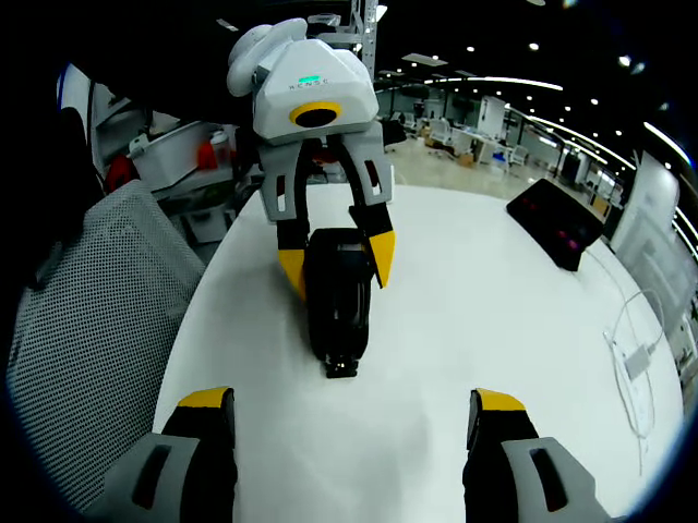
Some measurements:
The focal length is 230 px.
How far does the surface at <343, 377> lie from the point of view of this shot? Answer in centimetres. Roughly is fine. Depth: 16cm.
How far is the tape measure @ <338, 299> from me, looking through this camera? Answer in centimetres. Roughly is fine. Maybe 15cm.
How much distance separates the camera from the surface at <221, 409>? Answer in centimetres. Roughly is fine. Depth: 8cm.
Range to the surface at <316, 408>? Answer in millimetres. It's roughly 147mm from the lens.
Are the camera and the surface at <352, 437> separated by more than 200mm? No
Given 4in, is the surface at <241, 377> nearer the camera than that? No
